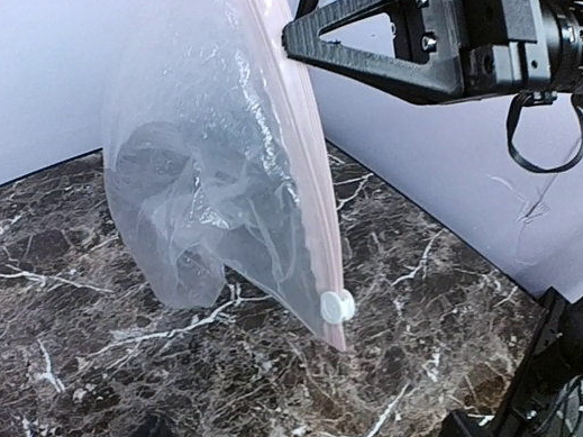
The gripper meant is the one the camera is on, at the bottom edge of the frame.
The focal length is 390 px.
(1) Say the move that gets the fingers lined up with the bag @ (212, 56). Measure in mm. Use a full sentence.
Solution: The alignment correction needed for the bag @ (212, 56) in the gripper's own frame is 45 millimetres left and 95 millimetres up.
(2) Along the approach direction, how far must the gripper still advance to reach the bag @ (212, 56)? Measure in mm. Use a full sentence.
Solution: The approach depth from the fingertips to the bag @ (212, 56) is about 128 millimetres.
